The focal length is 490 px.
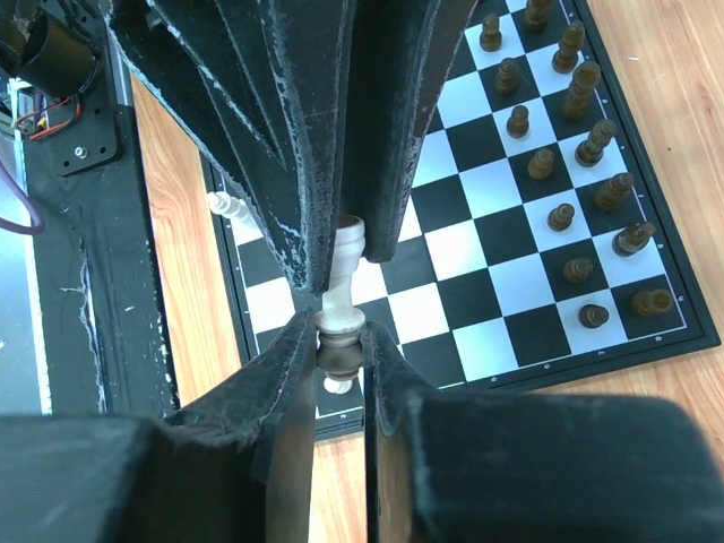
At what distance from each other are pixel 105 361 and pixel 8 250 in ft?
0.510

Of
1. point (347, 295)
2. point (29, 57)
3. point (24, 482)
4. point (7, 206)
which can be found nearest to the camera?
point (24, 482)

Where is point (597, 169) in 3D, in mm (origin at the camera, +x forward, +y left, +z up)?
(328, -160, 70)

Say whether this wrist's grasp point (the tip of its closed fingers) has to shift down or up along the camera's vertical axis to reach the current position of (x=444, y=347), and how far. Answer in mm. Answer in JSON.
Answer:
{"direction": "down", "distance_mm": 36}

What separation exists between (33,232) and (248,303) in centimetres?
18.5

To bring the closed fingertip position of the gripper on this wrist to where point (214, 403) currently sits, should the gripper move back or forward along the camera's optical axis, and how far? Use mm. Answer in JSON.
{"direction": "back", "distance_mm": 68}

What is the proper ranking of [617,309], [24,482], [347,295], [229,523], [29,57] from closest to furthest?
[24,482], [229,523], [347,295], [617,309], [29,57]

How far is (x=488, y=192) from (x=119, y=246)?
320 mm

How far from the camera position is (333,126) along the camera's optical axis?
0.302 feet

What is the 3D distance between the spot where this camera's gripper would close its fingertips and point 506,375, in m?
0.210

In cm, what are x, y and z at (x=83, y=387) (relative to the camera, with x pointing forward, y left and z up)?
(41.8, 24.1, -10.0)

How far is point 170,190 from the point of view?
16.87 inches

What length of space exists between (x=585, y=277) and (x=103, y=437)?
0.316 meters

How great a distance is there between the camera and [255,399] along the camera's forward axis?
0.272 feet

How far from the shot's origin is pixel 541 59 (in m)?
0.347

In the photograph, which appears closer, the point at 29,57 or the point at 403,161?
the point at 403,161

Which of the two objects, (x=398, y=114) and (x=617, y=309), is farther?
(x=617, y=309)

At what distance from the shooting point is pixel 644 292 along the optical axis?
303 millimetres

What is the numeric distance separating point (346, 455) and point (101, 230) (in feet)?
0.966

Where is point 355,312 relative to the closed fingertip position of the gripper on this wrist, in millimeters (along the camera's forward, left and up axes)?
(-10, -4, 5)

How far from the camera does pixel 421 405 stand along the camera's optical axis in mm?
35

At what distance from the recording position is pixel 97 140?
44.3cm

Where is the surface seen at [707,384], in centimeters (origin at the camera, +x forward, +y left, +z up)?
(31.5, -22.6, -7.4)

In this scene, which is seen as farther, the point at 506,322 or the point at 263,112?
the point at 506,322

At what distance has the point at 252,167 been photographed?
0.376ft

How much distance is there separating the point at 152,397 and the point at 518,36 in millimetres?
406

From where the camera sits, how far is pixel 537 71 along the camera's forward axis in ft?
1.136
